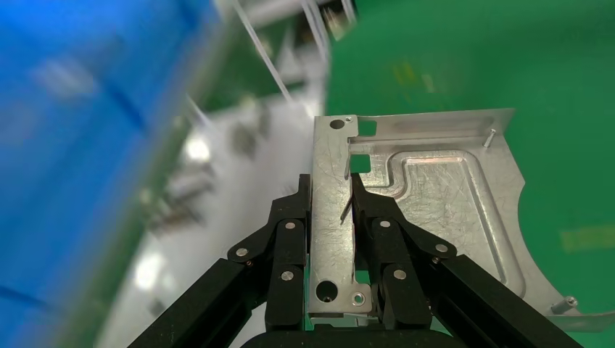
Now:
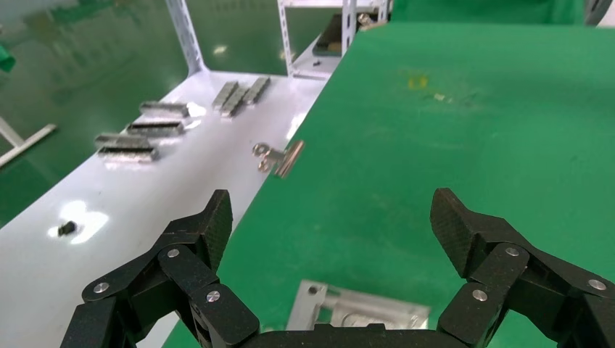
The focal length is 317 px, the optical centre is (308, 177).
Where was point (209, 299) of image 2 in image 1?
on the gripper
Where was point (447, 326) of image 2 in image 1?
on the gripper
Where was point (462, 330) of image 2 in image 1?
on the gripper
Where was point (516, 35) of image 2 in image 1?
out of view
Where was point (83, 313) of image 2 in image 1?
on the gripper
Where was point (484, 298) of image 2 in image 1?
on the gripper
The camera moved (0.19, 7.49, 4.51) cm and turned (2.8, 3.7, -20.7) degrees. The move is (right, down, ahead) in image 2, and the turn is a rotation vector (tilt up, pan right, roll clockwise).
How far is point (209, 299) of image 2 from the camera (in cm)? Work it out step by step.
Same point in image 1: it moves with the camera, so can't triangulate
Depth ≈ 8.7 cm
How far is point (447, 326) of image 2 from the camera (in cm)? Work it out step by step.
Same point in image 1: it moves with the camera, so can't triangulate
Depth ≈ 7.6 cm
